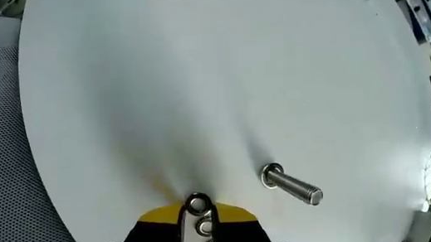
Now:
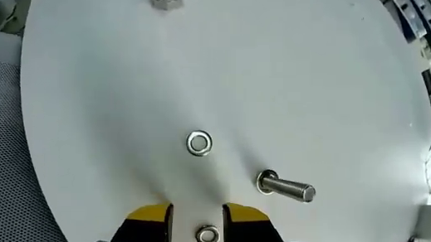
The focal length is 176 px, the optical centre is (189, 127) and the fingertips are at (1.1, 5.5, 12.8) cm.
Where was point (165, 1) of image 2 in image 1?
out of view
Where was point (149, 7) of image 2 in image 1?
out of view
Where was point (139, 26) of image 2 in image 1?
[144, 6]
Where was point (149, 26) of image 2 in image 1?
[154, 5]
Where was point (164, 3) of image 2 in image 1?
out of view
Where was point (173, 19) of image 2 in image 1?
out of view
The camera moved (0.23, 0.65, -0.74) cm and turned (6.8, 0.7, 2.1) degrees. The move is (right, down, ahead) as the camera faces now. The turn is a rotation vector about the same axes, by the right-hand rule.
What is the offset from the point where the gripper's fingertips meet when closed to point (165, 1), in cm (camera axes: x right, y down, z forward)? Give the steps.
Match in image 1: out of view, so can't triangulate
Estimated depth ≈ 13.6 cm
Right of the camera ≈ -2.3 cm
Down from the camera ≈ -12.2 cm
Offset = (right, down, depth) − fingertips = (-2.3, -12.2, 13.6) − (1.1, 5.5, 12.8) = (-3.4, -17.7, 0.8) cm
Between the fingers? no
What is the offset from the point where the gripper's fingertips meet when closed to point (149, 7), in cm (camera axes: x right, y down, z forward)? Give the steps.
Match in image 1: out of view, so can't triangulate
Estimated depth ≈ 15.2 cm
Right of the camera ≈ -4.3 cm
Down from the camera ≈ -12.8 cm
Offset = (right, down, depth) − fingertips = (-4.3, -12.8, 15.2) − (1.1, 5.5, 12.8) = (-5.4, -18.3, 2.4) cm
Between the fingers? no
